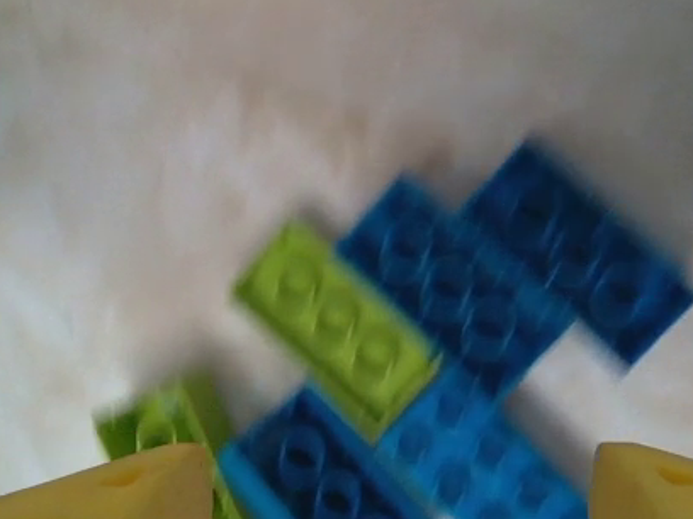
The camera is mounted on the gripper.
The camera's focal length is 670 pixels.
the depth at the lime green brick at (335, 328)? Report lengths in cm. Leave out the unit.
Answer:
20.5
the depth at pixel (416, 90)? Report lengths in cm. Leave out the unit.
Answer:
20.9
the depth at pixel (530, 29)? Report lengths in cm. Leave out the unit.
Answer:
20.0
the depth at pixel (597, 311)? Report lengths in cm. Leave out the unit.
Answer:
18.0
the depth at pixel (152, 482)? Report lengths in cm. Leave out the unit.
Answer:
8.0
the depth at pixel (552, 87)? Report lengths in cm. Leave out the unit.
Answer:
20.0
